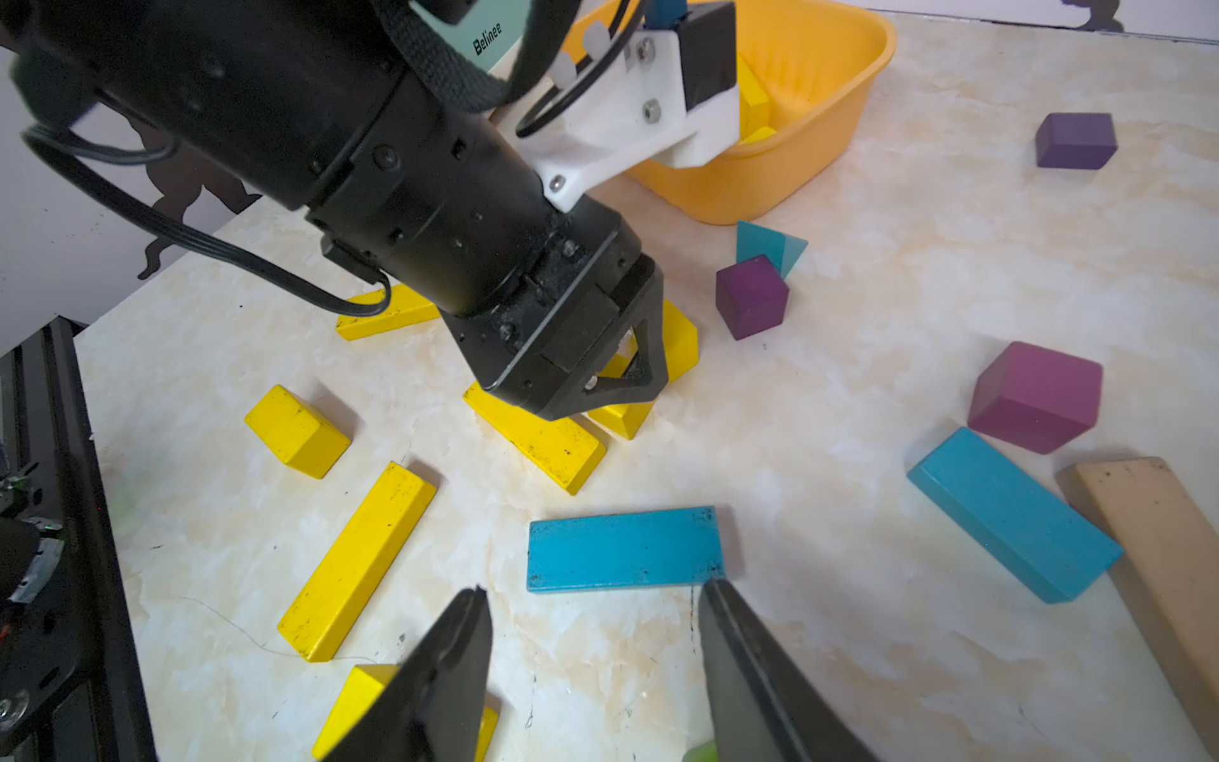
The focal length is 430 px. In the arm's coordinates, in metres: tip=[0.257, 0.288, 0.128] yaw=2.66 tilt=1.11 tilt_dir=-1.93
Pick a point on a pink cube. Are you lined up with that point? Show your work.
Pink cube: pixel (1035, 406)
Where the gripper would land if lowered vertically: (655, 654)
Offset right in the image ~ 0.165 m
Offset up in the image ~ 0.077 m
Image right, in the arm's axes = (cos(yaw), sin(yaw)) = (cos(2.66), sin(2.66)) = (-0.886, 0.463)
Image up, in the arm's axes = (-sin(yaw), cos(yaw)) = (-0.463, -0.886)
Move = offset right * image right + offset up * image up = 0.165 * (-0.886, 0.463) + 0.077 * (-0.463, -0.886) = (-0.182, 0.008) m
Target = tip + move = (0.257, 0.288) + (-0.182, 0.008) = (0.075, 0.296) m
Distance to move = sqrt((-0.182)**2 + 0.008**2) = 0.182 m
Lined up (within 0.02 m)? 0.182 >= 0.02, so no
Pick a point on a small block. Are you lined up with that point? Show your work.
Small block: pixel (662, 546)
Where the gripper would land if lowered vertically: (655, 654)
Offset right in the image ~ 0.008 m
Offset up in the image ~ 0.038 m
Image right, in the arm's axes = (cos(yaw), sin(yaw)) = (cos(2.66), sin(2.66)) = (-0.886, 0.463)
Image up, in the arm's axes = (-sin(yaw), cos(yaw)) = (-0.463, -0.886)
Move = offset right * image right + offset up * image up = 0.008 * (-0.886, 0.463) + 0.038 * (-0.463, -0.886) = (-0.025, -0.030) m
Target = tip + move = (0.257, 0.288) + (-0.025, -0.030) = (0.232, 0.258) m
Distance to move = sqrt((-0.025)**2 + (-0.030)**2) = 0.039 m
Lined up (within 0.02 m)? 0.039 >= 0.02, so no
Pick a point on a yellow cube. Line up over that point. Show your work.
Yellow cube: pixel (302, 437)
Where the gripper would land if lowered vertically: (655, 654)
Offset right in the image ~ -0.201 m
Offset up in the image ~ 0.102 m
Image right, in the arm's axes = (cos(yaw), sin(yaw)) = (cos(2.66), sin(2.66)) = (-0.886, 0.463)
Image up, in the arm's axes = (-sin(yaw), cos(yaw)) = (-0.463, -0.886)
Move = offset right * image right + offset up * image up = -0.201 * (-0.886, 0.463) + 0.102 * (-0.463, -0.886) = (0.131, -0.183) m
Target = tip + move = (0.257, 0.288) + (0.131, -0.183) = (0.388, 0.105) m
Distance to move = sqrt(0.131**2 + (-0.183)**2) = 0.225 m
Lined up before moving (within 0.02 m)? 0.225 >= 0.02, so no
